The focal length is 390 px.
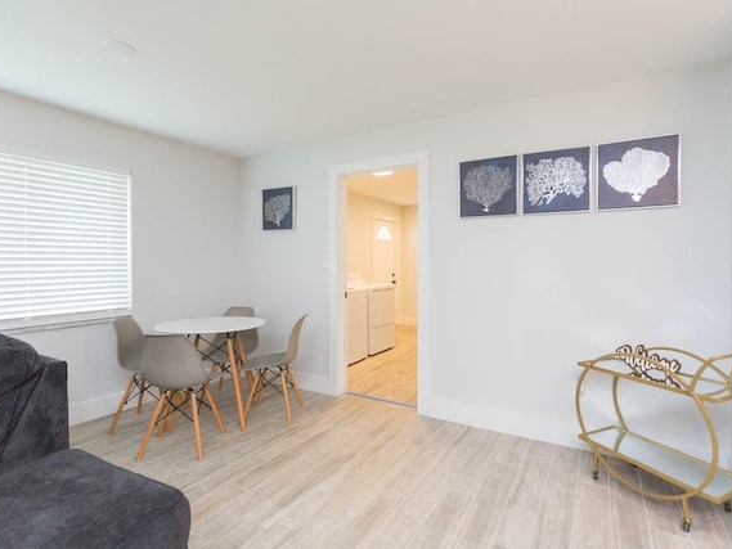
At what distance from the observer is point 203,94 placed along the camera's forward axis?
2603mm

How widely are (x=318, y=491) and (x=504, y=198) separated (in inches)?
86.6

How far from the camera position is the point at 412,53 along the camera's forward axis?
82.1 inches

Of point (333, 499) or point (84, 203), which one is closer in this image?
point (333, 499)

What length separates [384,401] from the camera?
3462 mm

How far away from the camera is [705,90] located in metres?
2.15

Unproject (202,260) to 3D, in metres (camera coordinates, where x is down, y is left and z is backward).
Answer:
(-0.14, 1.61, -3.89)

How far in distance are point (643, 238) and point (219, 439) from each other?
305 centimetres

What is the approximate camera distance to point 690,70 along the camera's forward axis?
2.18m

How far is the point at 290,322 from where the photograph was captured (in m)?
3.90

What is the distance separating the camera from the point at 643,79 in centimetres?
230

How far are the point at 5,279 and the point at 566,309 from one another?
3756mm

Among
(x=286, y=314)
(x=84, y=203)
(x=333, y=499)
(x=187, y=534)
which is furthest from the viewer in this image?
(x=286, y=314)

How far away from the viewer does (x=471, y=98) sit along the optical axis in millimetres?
2643

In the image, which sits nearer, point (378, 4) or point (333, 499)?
point (378, 4)

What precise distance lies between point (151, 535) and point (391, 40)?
7.41 ft

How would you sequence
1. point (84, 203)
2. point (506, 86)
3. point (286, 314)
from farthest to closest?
point (286, 314), point (84, 203), point (506, 86)

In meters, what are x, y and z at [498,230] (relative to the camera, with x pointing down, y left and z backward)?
(-0.32, -0.96, -2.79)

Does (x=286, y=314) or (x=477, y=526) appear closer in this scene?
(x=477, y=526)

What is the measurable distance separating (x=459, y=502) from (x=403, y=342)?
4023mm

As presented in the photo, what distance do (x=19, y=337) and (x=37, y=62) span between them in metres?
1.78

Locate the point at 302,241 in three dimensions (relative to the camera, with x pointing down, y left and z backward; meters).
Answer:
(-0.32, 0.60, -3.78)

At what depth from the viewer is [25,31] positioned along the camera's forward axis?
1.91 meters
